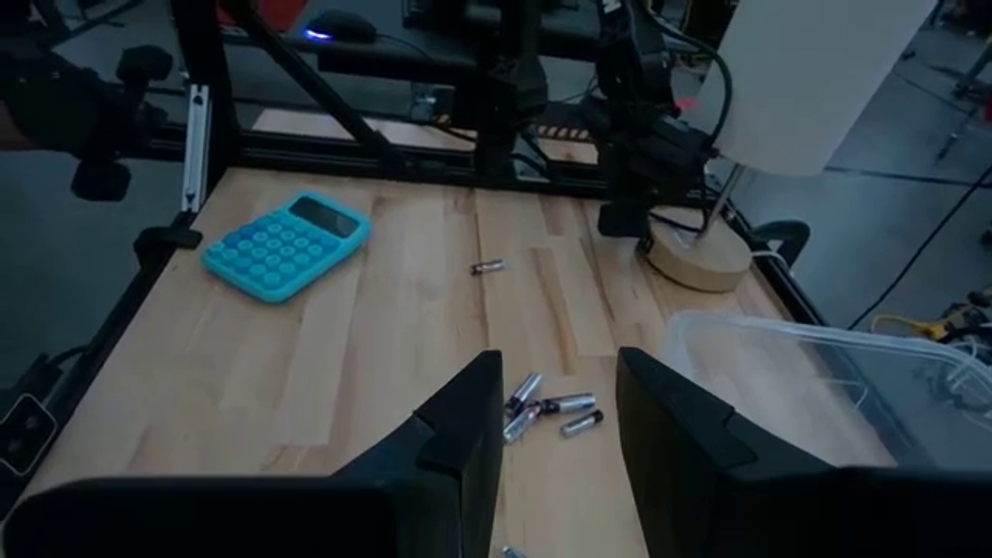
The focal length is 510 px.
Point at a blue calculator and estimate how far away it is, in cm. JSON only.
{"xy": [273, 254], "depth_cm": 51.9}
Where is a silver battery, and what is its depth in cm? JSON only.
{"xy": [524, 419], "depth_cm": 43.9}
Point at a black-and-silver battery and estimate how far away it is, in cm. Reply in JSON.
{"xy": [580, 425], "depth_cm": 44.7}
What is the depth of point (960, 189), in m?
3.294
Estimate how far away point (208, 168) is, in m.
0.624
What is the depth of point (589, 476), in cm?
41.8
